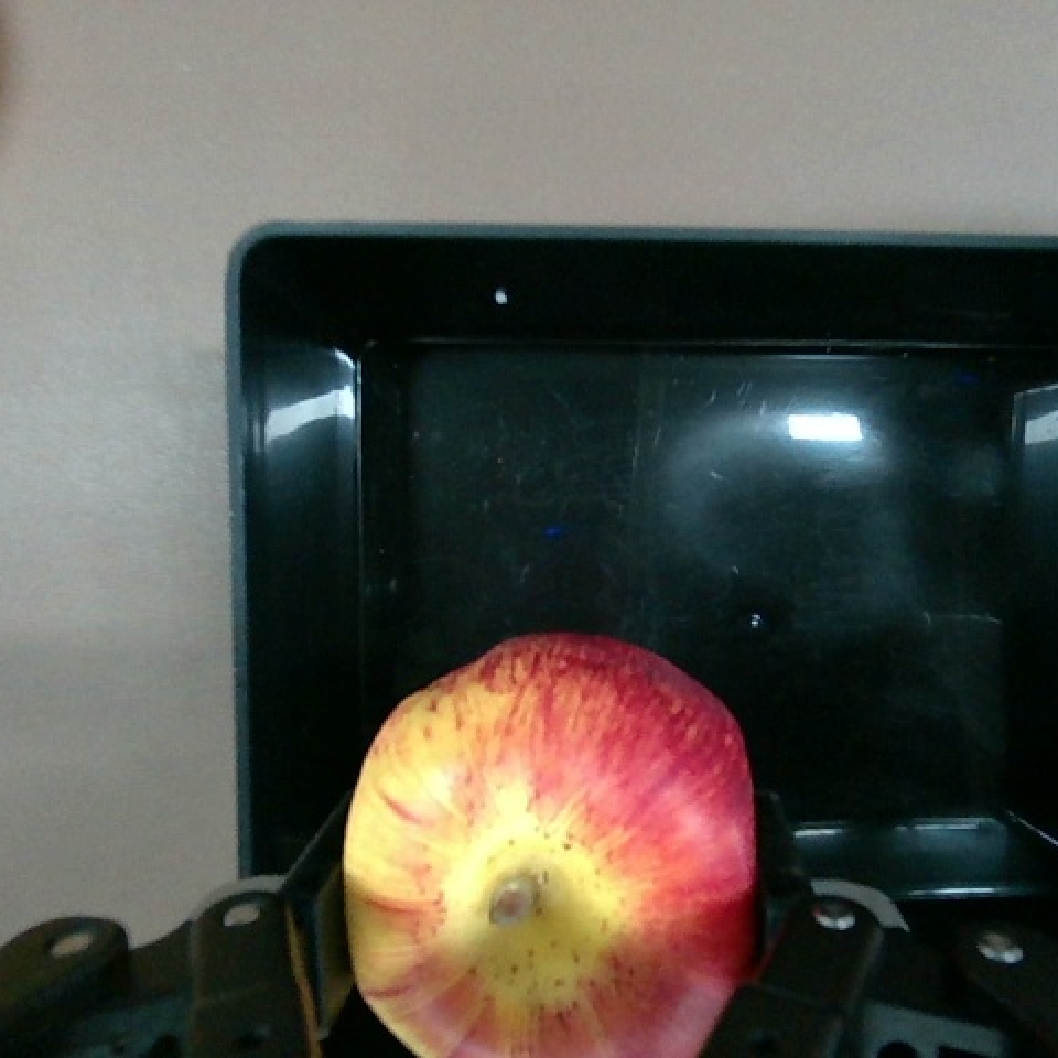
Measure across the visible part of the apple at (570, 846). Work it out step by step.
Physical span: about 6.1 cm
Opposite edges: (344, 846), (757, 846)
Span in the image = 757 - 344 = 413 px
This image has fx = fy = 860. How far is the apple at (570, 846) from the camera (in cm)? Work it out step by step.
Depth = focal length * physical span / span in the image = 860 * 6.1 / 413 = 12.7 cm
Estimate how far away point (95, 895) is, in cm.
32.5
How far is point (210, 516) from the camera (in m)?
0.32
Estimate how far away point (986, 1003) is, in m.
0.10
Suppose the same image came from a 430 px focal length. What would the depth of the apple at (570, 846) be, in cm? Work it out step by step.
Depth = focal length * physical span / span in the image = 430 * 6.1 / 413 = 6.4 cm
